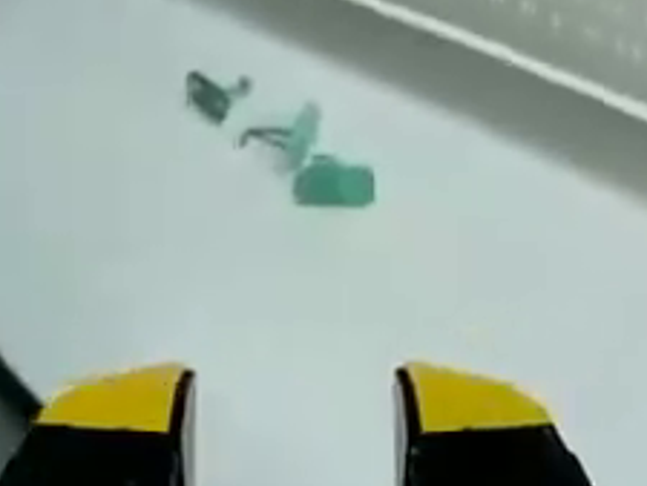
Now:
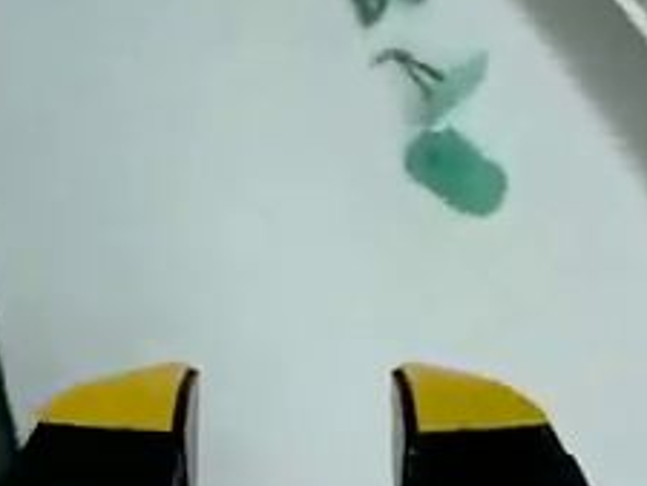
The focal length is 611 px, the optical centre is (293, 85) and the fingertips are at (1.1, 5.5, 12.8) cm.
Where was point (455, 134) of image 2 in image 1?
[321, 159]
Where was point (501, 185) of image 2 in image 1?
[369, 177]
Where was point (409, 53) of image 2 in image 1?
[260, 127]
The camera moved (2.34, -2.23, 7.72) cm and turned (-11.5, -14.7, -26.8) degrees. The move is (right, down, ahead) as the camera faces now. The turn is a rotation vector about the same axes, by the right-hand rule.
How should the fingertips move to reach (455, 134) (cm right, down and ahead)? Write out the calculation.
Match in image 1: (321, 159)
Lens distortion: small
Corrected for the turn = (321, 159) rotated by (11.5, 14.7, 26.8) degrees = (468, 82)
Shift in y = 82 - 134 = -52 px
Pixels from centre = 82 - 85 = -3 px
Depth = (focal length * move down - pixels from centre * move ahead) / shift = (611 * (-2.23) - (-3) * 7.72) / (-52) = (-1362.53 - (-23.16)) / (-52) = -1339.37 / (-52) = 25.8 cm
Right of the camera ~ 7.0 cm
Down from the camera ~ 2.1 cm
From the fingertips = (right, down, depth) - fingertips = (7.0, 2.1, 25.8) - (1.1, 5.5, 12.8) = (5.9, -3.4, 13.0) cm
If I closed now, would that point be between the fingertips? no
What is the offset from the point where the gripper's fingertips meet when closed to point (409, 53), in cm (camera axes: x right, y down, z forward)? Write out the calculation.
Match in image 1: (260, 127)
Lens distortion: small
Corrected for the turn = (260, 127) rotated by (11.5, 14.7, 26.8) degrees = (427, 24)
Shift in y = 24 - 53 = -29 px
Pixels from centre = 24 - 85 = -61 px
Depth = (focal length * move down - pixels from centre * move ahead) / shift = (611 * (-2.23) - (-61) * 7.72) / (-29) = (-1362.53 - (-470.92)) / (-29) = -891.61 / (-29) = 30.7 cm
Right of the camera = (x - centre x) * depth / focal length = (409 - 293) * 30.7 / 611 = 5.8 cm
Down from the camera = (y - centre y) * depth / focal length = (53 - 85) * 30.7 / 611 = -1.6 cm
From the fingertips = (right, down, depth) - fingertips = (5.8, -1.6, 30.7) - (1.1, 5.5, 12.8) = (4.7, -7.1, 17.9) cm
If I closed now, would that point be between the fingertips? no
